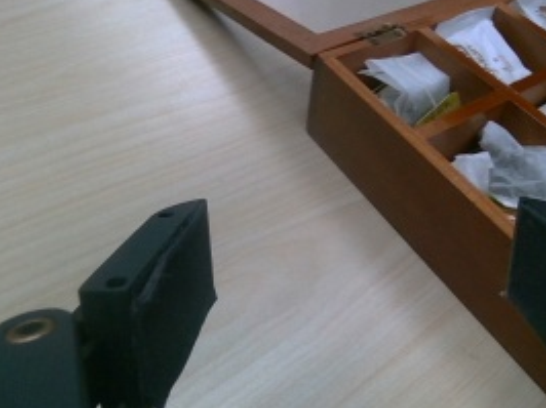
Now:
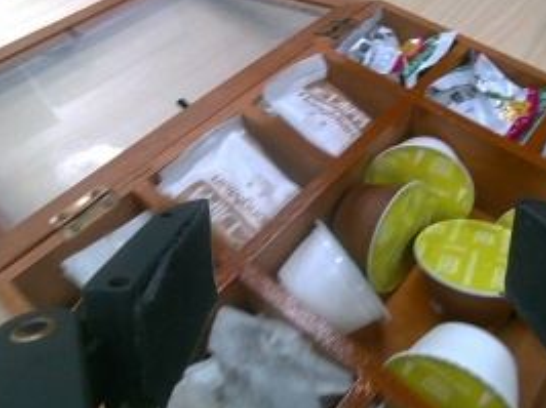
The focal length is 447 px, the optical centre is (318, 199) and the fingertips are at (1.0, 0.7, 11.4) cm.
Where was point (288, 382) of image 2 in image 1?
out of view
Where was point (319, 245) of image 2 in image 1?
out of view
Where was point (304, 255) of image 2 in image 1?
out of view
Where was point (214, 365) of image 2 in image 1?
[486, 154]
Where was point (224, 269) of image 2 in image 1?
[497, 92]
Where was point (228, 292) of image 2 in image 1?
[494, 112]
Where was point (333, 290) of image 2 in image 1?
out of view
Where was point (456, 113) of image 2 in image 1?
out of view
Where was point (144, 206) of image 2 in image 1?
[416, 47]
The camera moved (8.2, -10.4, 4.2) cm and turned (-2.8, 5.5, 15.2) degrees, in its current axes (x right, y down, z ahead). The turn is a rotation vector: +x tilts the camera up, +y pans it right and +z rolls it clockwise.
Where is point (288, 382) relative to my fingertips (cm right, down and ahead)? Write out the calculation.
Match in image 1: out of view, so can't triangulate
Depth ≈ 14.4 cm
Right of the camera = (x - centre x) * depth / focal length = (288 - 318) * 14.4 / 447 = -1.0 cm
Down from the camera = (y - centre y) * depth / focal length = (382 - 199) * 14.4 / 447 = 5.9 cm
Offset = (right, down, depth) - fingertips = (-1.0, 5.9, 14.4) - (1.0, 0.7, 11.4) = (-2.0, 5.2, 3.0) cm
Would the fingertips close on that exact spot? no
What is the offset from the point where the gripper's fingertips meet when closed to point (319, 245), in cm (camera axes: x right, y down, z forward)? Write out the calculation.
Match in image 1: out of view, so can't triangulate
Depth ≈ 17.9 cm
Right of the camera = (x - centre x) * depth / focal length = (319 - 318) * 17.9 / 447 = 0.0 cm
Down from the camera = (y - centre y) * depth / focal length = (245 - 199) * 17.9 / 447 = 1.8 cm
Offset = (right, down, depth) - fingertips = (0.0, 1.8, 17.9) - (1.0, 0.7, 11.4) = (-1.0, 1.1, 6.5) cm
Would the fingertips close on that exact spot? no
